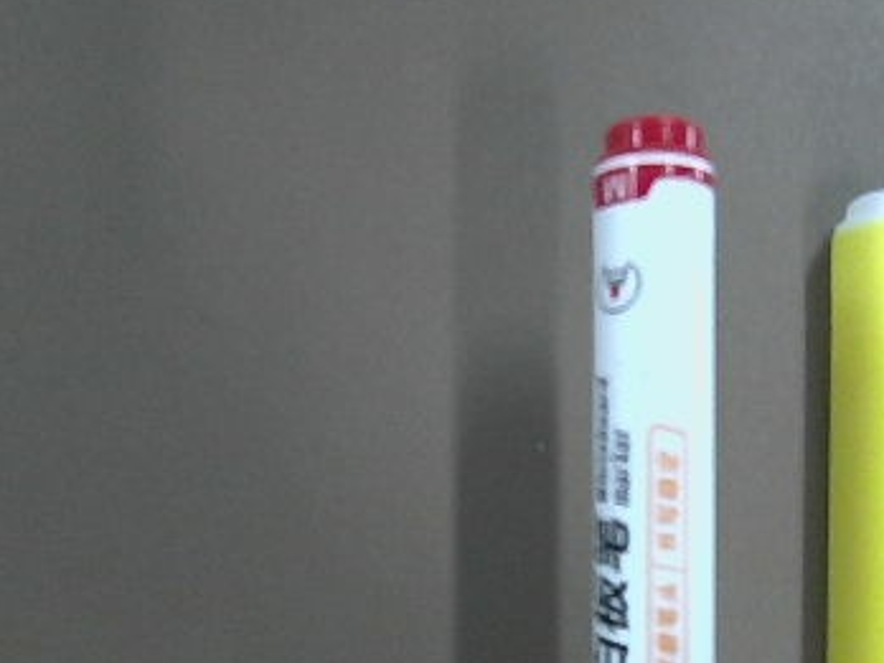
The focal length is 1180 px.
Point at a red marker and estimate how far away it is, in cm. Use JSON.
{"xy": [656, 179], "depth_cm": 13.1}
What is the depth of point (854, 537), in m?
0.181
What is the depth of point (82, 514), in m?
0.184
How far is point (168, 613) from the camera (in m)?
0.184
